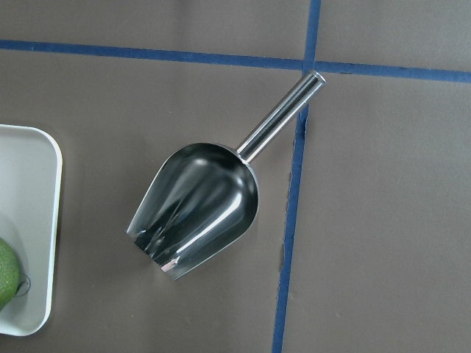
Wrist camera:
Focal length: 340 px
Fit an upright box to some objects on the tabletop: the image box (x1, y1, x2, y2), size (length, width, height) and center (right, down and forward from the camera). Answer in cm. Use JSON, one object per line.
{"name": "metal scoop", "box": [127, 71, 325, 279], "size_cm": [22.6, 9.4, 5.6], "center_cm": [-0.7, -0.1, 31.8]}

